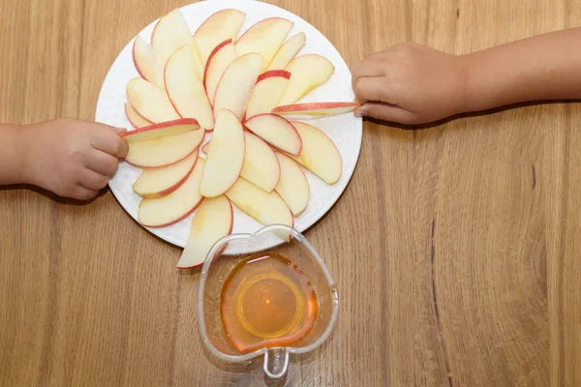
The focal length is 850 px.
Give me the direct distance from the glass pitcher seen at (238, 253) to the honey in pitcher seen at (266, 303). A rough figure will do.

5cm

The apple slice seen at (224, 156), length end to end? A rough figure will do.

7cm

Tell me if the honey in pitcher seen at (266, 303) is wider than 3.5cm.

yes

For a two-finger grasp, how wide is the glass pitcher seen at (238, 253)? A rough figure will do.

12cm

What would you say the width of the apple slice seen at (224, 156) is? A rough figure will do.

3cm

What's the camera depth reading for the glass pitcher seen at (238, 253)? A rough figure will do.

73cm

